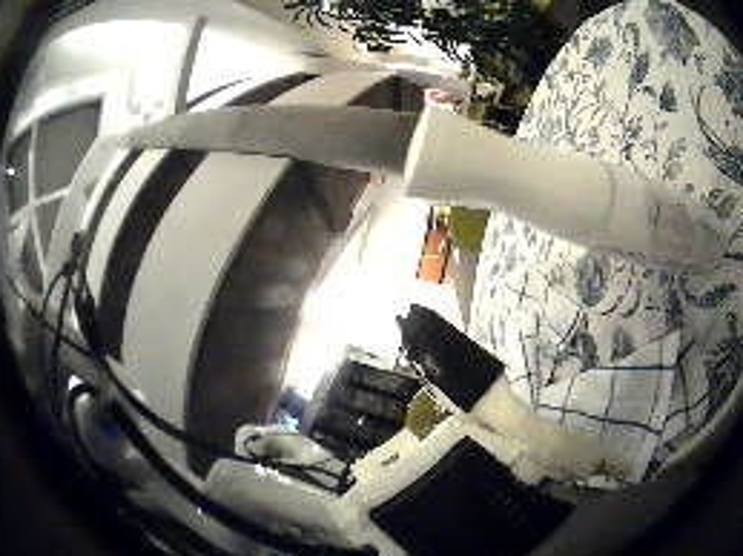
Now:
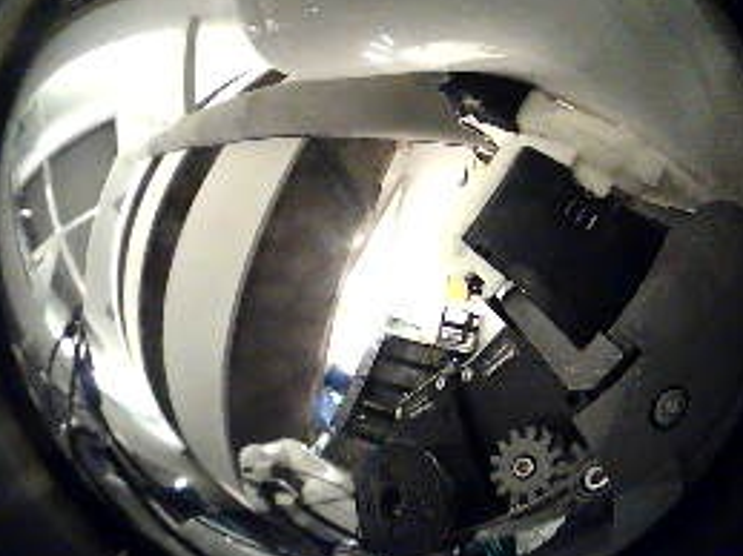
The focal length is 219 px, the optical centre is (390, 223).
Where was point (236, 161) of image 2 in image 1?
[217, 166]
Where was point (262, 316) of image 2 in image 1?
[228, 326]
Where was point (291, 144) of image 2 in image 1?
[276, 164]
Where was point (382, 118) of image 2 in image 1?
[363, 156]
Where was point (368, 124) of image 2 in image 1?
[350, 157]
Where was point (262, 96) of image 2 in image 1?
[257, 112]
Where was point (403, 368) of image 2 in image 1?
[360, 393]
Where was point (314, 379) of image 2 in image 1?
[270, 397]
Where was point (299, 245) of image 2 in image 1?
[271, 260]
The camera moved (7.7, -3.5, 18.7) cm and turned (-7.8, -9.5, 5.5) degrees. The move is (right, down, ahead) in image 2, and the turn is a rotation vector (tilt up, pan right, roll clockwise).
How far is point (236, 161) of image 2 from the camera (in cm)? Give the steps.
In image 1: (217, 166)
Lens distortion: too large to triangulate
Depth by eye ≈ 201.6 cm
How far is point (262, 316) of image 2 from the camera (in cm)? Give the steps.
In image 1: (228, 326)
Lens distortion: too large to triangulate
Depth by eye ≈ 175.6 cm
